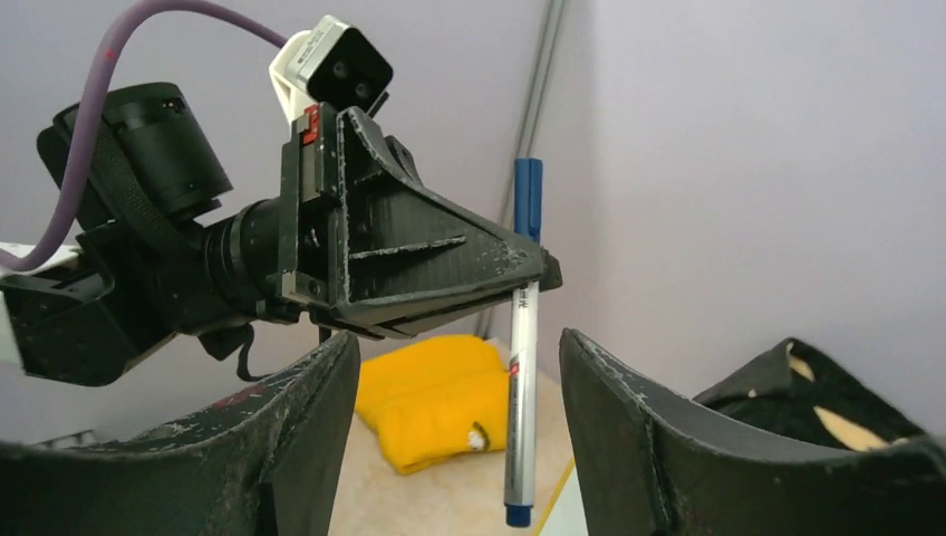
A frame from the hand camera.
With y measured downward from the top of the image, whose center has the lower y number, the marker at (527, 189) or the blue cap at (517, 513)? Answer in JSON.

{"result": "the marker"}

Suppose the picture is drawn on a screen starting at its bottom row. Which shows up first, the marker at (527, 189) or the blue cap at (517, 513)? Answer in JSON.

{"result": "the blue cap"}

